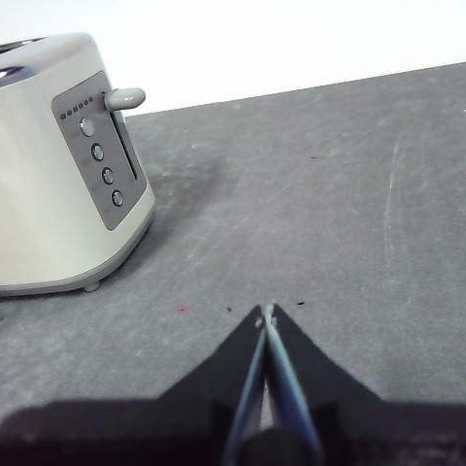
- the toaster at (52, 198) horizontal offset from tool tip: Left: 15.4 centimeters
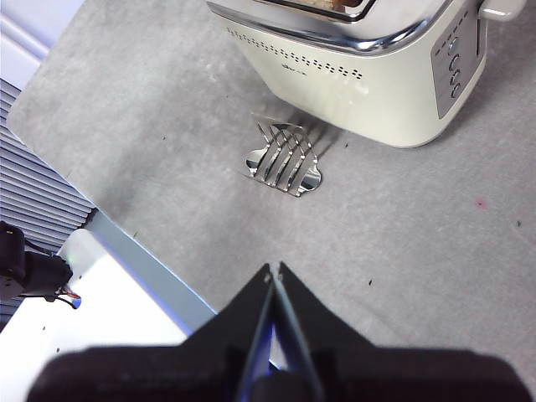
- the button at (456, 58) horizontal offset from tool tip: Right: 15.1 centimeters
